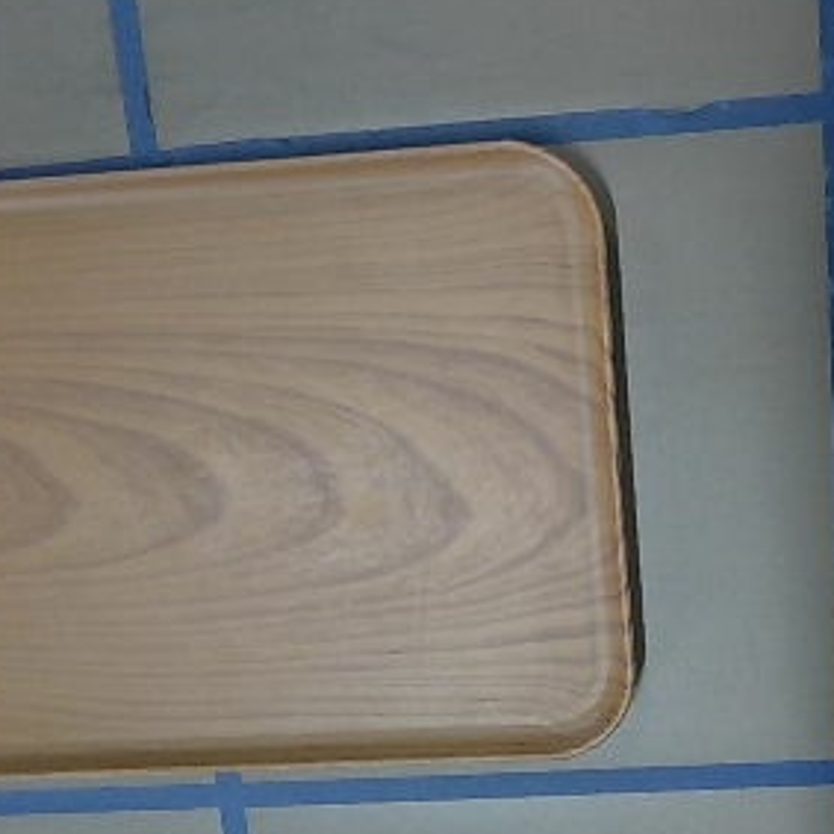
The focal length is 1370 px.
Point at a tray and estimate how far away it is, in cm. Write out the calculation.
Location: (195, 464)
Edge pixels: (176, 169), (222, 765)
Apparent span = √((222 − 176)² + (765 − 169)²) = 598 px
Physical span ≈ 22.7 cm
Distance from the camera = focal length × physical span / apparent span = 1370 × 22.7 / 598 = 52.0 cm
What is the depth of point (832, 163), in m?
0.469
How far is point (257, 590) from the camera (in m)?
0.517
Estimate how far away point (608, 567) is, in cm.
50.2
